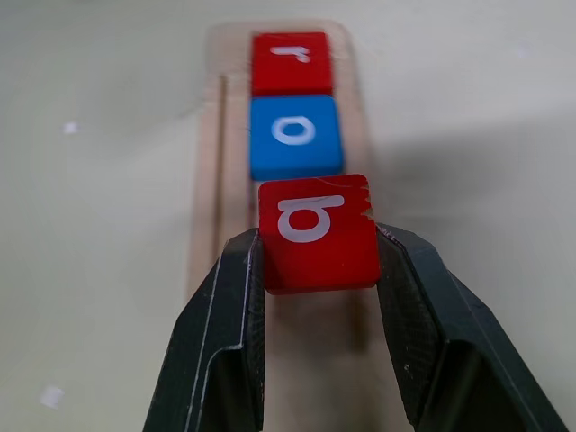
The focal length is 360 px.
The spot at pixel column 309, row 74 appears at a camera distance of 13.8cm.
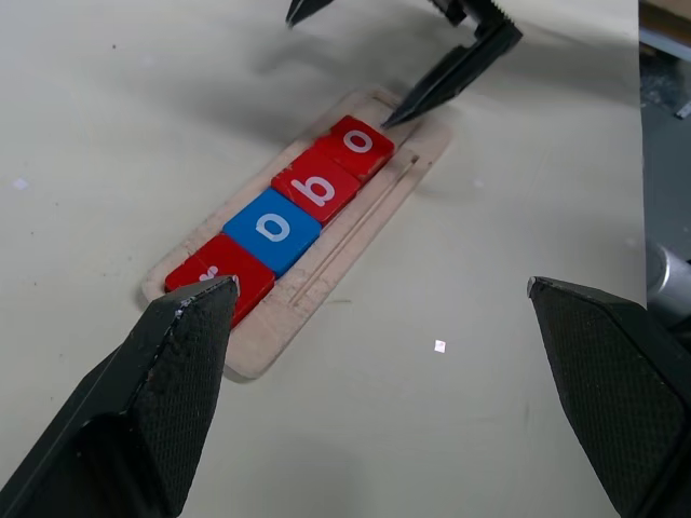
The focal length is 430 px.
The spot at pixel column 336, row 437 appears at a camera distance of 15.0cm.
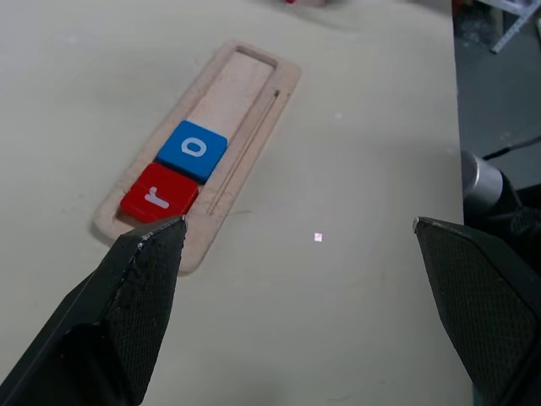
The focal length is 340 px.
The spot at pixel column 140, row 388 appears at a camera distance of 6.9cm.
